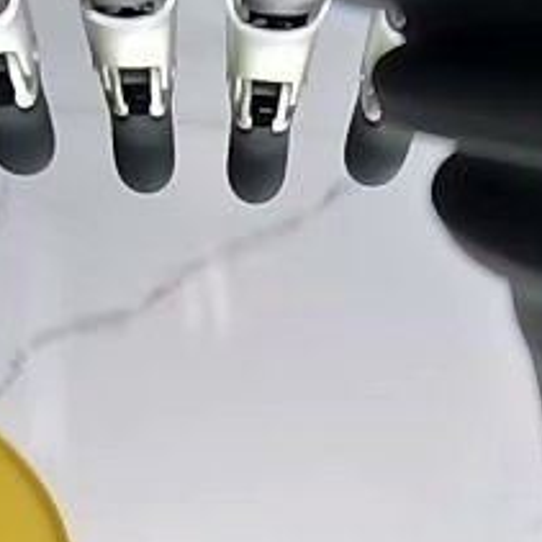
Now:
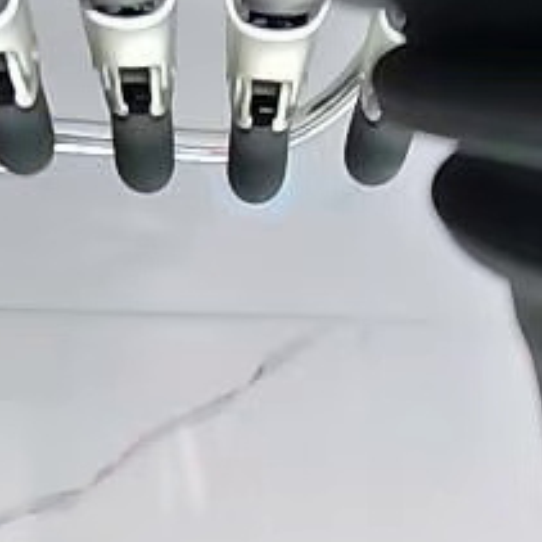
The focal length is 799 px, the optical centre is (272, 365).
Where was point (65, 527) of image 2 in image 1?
[110, 348]
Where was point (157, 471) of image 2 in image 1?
[206, 298]
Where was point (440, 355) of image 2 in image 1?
hidden
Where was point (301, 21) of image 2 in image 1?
on the gripper
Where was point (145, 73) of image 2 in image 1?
on the gripper
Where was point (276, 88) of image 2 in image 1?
on the gripper
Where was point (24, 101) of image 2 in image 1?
on the gripper
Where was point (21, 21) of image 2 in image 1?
on the gripper
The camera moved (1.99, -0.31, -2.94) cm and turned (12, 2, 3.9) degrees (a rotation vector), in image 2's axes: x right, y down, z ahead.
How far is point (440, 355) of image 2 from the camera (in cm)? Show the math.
Match in image 1: hidden, so can't triangulate
Depth ≈ 62.5 cm
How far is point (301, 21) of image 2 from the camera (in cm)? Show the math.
Match in image 1: it moves with the camera, so can't triangulate
Depth ≈ 13.6 cm
